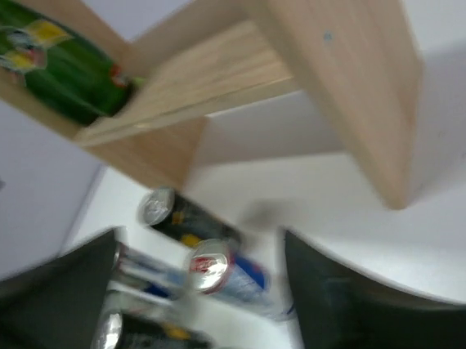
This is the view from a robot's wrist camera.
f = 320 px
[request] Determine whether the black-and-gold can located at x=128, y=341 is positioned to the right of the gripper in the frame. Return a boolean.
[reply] false
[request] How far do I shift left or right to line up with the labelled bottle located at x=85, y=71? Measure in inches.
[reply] left 5.4 inches
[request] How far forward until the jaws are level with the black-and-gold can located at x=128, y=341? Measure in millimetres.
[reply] 12 millimetres
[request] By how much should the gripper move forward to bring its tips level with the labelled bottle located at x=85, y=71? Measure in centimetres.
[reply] 25.4 centimetres
